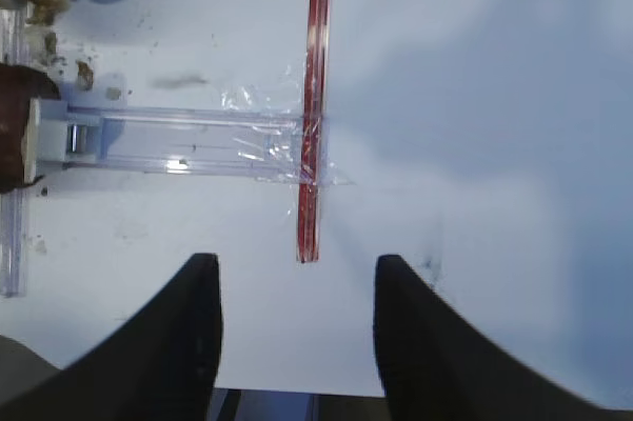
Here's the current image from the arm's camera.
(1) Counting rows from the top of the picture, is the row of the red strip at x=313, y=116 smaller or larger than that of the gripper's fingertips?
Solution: smaller
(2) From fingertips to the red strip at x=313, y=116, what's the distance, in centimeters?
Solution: 17.3 cm
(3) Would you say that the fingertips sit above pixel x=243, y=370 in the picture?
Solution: yes
